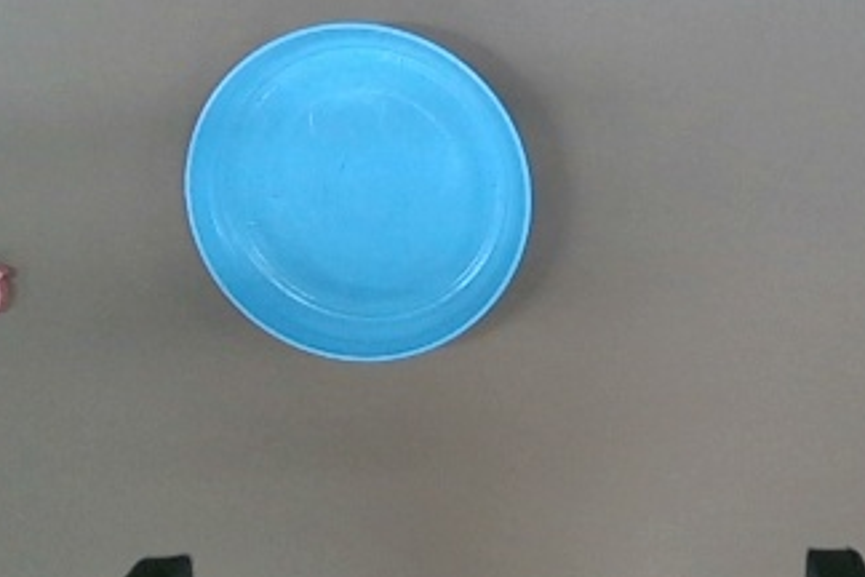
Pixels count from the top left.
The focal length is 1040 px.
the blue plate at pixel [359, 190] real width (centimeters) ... 20
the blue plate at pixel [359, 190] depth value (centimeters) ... 61
